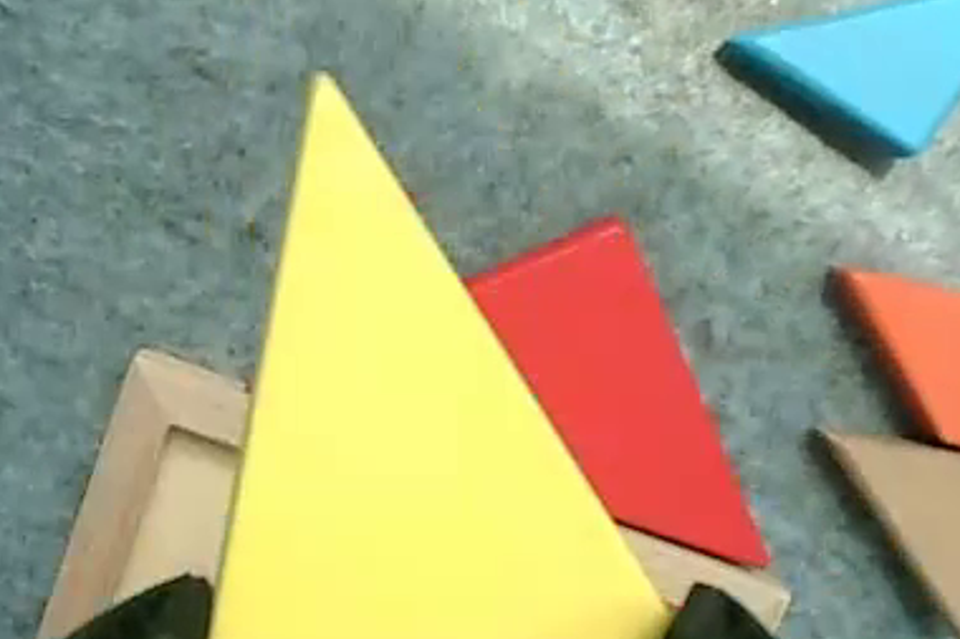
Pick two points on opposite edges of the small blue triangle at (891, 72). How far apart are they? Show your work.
Actual span ~ 2.3 cm
Edge pixels: (876, 7), (910, 155)
Span in the image = sqrt((910 - 876)**2 + (155 - 7)**2) = 152 px
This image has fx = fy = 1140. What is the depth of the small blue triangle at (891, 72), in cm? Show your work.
Depth = focal length * actual span / span in the image = 1140 * 2.3 / 152 = 17.2 cm
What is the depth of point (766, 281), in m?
0.20
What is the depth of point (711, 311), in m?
0.20
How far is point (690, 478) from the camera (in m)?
0.20
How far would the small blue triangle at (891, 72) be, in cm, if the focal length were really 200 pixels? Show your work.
Depth = focal length * actual span / span in the image = 200 * 2.3 / 152 = 3.0 cm
